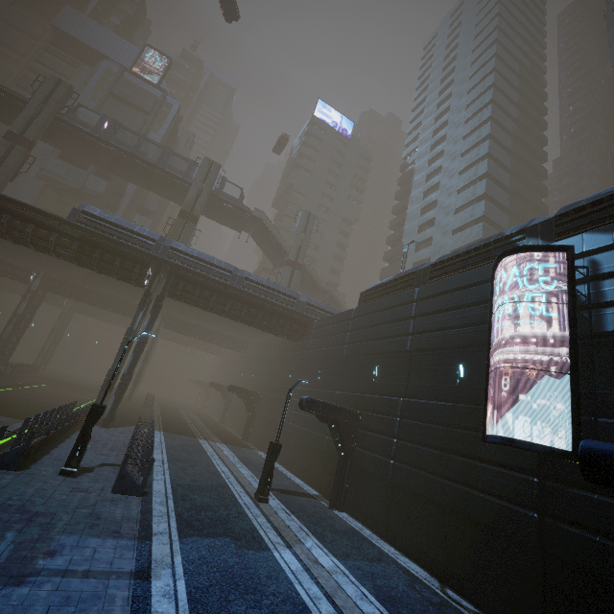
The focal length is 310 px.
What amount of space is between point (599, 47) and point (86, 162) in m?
107

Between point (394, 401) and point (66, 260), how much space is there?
2448cm

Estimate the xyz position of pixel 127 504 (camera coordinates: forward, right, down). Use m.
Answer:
(10.02, -5.87, 6.44)

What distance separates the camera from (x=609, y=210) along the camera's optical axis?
1009cm

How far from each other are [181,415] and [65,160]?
124ft

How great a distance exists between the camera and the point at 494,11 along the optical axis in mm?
45719

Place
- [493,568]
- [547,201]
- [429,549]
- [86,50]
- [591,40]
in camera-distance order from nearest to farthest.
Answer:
[493,568] < [429,549] < [86,50] < [547,201] < [591,40]

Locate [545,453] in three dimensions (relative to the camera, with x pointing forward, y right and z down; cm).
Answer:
(824, 640, 393)

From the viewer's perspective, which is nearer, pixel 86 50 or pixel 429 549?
pixel 429 549

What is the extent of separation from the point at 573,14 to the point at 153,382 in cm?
13311

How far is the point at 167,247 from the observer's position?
76.4 ft

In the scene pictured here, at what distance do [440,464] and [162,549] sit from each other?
31.7 feet

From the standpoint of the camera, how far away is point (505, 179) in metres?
36.7

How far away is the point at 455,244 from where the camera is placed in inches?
1400

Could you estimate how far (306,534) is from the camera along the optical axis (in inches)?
449

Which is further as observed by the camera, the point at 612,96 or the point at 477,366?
the point at 612,96

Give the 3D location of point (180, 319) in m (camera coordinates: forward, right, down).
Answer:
(41.78, -17.17, 1.76)

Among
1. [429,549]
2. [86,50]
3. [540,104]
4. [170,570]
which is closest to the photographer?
[170,570]

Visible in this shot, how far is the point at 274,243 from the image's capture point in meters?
42.5

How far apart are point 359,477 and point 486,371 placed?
28.8ft

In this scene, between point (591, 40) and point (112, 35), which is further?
point (591, 40)

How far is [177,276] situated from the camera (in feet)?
77.7

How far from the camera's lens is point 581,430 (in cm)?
845
